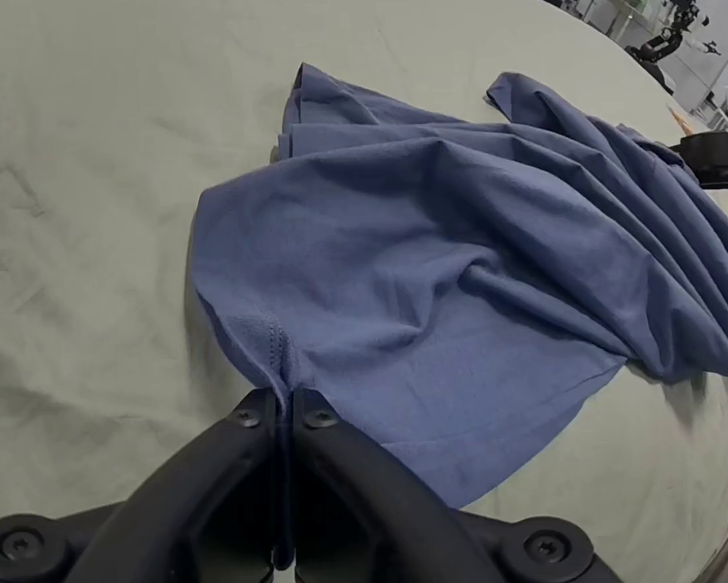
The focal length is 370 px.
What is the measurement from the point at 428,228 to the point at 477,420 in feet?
0.335

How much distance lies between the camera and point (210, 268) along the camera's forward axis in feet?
0.511

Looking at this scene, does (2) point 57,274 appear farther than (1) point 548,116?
No

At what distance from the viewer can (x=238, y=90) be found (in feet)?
0.737

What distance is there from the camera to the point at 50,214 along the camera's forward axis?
0.141 m

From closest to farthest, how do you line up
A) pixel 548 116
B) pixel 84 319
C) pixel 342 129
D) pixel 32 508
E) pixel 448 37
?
pixel 32 508, pixel 84 319, pixel 342 129, pixel 548 116, pixel 448 37

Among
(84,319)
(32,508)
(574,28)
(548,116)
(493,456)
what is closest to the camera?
(32,508)

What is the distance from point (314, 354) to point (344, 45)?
11.68 inches

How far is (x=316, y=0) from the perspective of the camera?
0.349 meters

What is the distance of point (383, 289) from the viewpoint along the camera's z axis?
0.588ft

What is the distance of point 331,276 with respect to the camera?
0.174m

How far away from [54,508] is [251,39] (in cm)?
35.7

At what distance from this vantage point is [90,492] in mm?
103

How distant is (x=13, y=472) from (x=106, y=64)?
0.932 feet

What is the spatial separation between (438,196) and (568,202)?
0.278ft

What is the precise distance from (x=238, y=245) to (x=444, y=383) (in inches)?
4.54

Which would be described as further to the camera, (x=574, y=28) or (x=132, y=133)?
(x=574, y=28)

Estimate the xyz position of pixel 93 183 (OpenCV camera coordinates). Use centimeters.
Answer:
(-14.4, -5.5, 15.7)

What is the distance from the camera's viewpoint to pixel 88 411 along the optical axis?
0.116 meters

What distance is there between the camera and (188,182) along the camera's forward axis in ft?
0.582

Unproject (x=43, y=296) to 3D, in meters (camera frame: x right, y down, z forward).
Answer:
(-0.142, 0.008, 0.125)

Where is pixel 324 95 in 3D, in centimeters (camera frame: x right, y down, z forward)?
(-2.3, -13.2, 22.8)

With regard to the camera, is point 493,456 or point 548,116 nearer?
point 493,456
